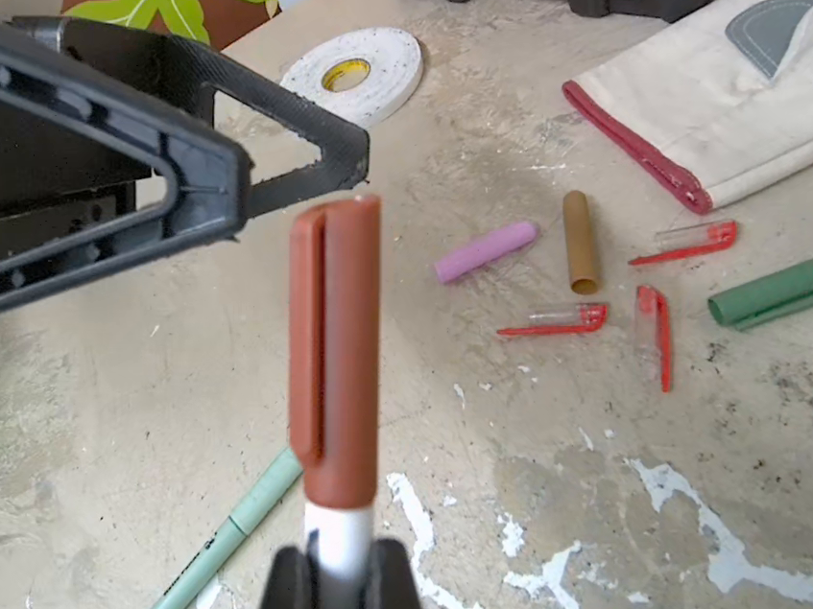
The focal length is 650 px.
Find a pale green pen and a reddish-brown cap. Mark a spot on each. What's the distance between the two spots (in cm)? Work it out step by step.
Pale green pen: at (244, 519), depth ≈ 29.9 cm
Reddish-brown cap: at (334, 231), depth ≈ 9.1 cm
Difference across the image ≈ 13.3 cm
Depth difference = 29.9 − 9.1 = 20.8 cm
Straight-line distance = √(difference across the image² + depth difference²) = √(13.3² + 20.8²) = 24.7 cm
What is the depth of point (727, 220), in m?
0.324
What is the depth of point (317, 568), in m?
0.089
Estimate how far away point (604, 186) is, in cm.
36.5
